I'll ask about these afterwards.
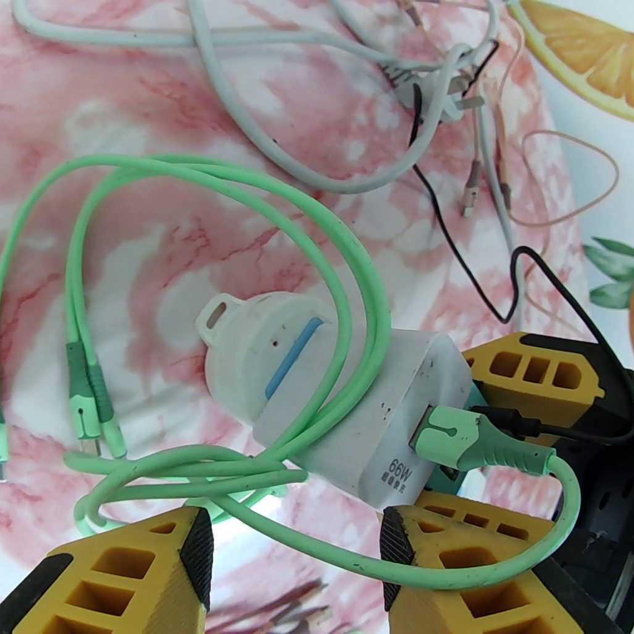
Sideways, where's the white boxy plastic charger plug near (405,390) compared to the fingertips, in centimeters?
right 3.3
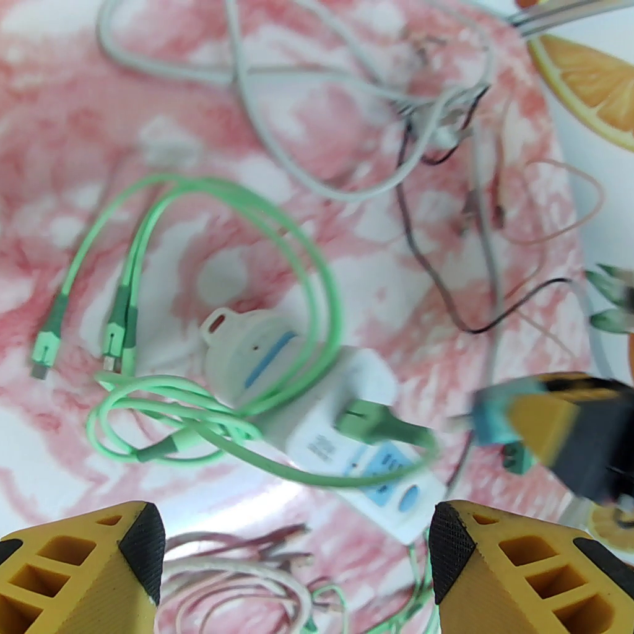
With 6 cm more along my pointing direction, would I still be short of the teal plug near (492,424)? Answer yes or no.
yes
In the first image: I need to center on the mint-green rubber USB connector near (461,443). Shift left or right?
right
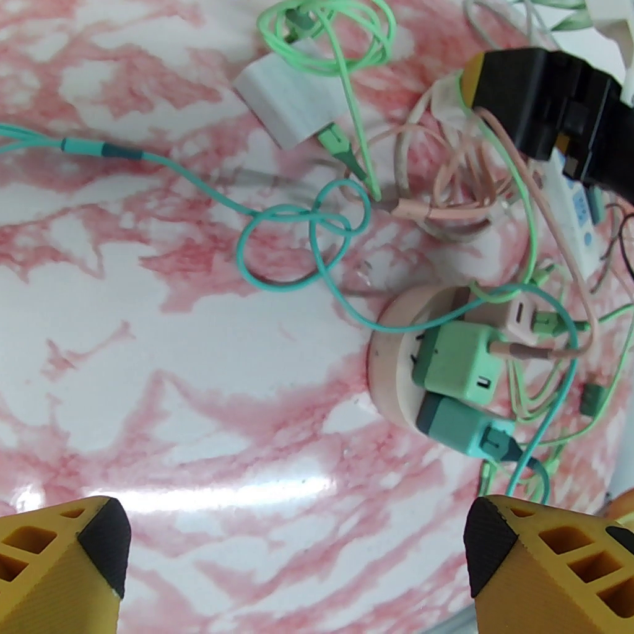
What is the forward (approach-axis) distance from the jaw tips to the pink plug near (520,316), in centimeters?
12.1
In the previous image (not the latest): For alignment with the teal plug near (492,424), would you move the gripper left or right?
right
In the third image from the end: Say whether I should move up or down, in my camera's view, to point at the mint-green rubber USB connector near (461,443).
up
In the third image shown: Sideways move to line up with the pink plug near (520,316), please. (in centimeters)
right 13.8
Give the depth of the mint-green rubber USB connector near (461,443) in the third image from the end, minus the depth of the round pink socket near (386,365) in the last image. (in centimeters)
-14.7
